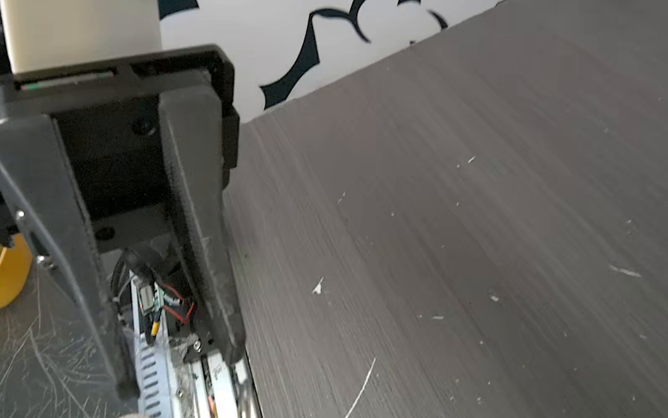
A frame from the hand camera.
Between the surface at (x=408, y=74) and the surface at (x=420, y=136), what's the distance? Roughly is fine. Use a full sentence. Between the surface at (x=408, y=74) and the surface at (x=420, y=136), the distance is 13 cm.
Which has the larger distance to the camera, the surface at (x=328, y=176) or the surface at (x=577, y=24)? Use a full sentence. When the surface at (x=328, y=176) and the surface at (x=577, y=24) are compared by camera distance, the farther is the surface at (x=577, y=24).
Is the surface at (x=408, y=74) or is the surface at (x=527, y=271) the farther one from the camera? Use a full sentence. Between the surface at (x=408, y=74) and the surface at (x=527, y=271), the object deeper in the scene is the surface at (x=408, y=74).
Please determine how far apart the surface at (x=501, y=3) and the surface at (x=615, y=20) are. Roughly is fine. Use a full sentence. In the real scene, the surface at (x=501, y=3) and the surface at (x=615, y=20) are separated by 15 cm, point to point.
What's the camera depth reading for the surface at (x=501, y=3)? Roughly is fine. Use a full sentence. Measured from the camera, the surface at (x=501, y=3) is 75 cm away.
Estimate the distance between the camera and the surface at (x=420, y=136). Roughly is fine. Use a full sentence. The surface at (x=420, y=136) is at a depth of 61 cm.
